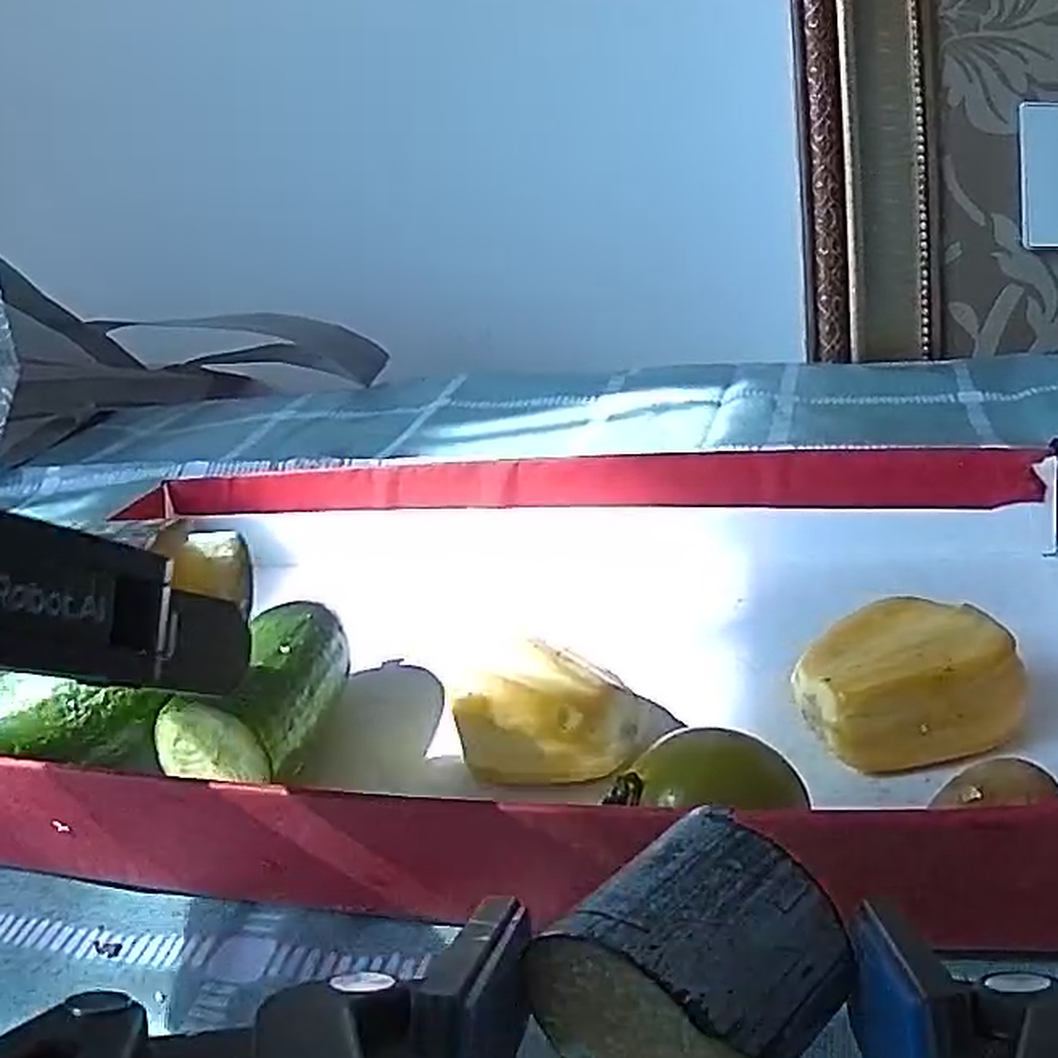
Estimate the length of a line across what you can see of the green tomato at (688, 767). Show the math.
True size ≈ 3.1 cm
Edges: (631, 766), (795, 769)
Size in pixels = √((795 - 631)² + (769 - 766)²) = 164 px
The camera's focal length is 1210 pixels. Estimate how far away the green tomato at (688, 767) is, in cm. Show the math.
Distance from the camera = focal length × true size / size in pixels = 1210 × 3.1 / 164 = 22.9 cm
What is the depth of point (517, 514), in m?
0.393
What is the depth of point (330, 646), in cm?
29.7
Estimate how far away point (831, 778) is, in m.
0.272
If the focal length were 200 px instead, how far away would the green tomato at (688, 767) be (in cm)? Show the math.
Distance from the camera = focal length × true size / size in pixels = 200 × 3.1 / 164 = 3.8 cm
